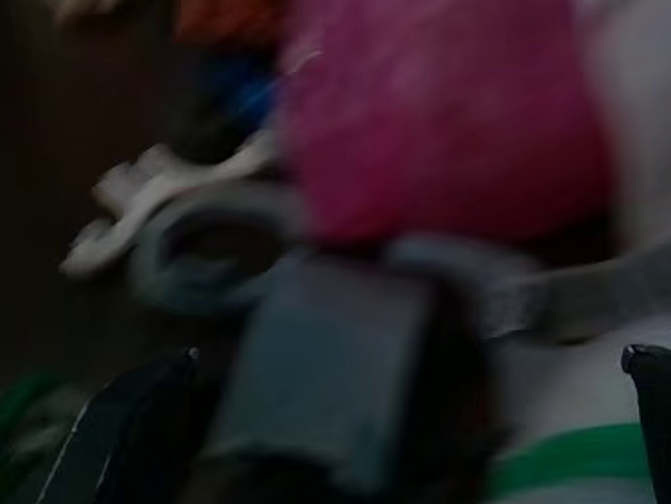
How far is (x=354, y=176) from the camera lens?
223 millimetres

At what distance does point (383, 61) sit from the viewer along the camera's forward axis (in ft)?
0.727

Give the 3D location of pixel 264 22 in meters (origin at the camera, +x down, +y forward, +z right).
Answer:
(-0.101, 0.321, -0.031)

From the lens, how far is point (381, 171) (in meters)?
0.217

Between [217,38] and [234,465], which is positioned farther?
[217,38]

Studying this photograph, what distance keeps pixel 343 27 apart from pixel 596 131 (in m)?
0.086

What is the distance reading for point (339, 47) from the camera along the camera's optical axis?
234mm

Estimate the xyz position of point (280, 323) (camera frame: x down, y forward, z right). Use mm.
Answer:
(20, 205, -15)

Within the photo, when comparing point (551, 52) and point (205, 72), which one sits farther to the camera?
point (205, 72)

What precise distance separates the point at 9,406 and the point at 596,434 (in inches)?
5.81

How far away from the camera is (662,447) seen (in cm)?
9.5

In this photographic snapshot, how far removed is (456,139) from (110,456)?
156 millimetres

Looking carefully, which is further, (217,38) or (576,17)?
(217,38)

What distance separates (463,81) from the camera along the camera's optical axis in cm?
21.1

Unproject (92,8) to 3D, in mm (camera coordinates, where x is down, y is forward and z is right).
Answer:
(-130, 391, -129)

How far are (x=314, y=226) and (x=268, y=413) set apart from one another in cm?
6.7

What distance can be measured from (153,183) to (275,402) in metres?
0.133

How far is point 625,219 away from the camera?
231 millimetres

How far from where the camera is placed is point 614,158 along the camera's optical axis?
219mm

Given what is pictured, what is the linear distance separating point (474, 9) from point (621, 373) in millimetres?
125

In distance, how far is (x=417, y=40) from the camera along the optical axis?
8.54 inches
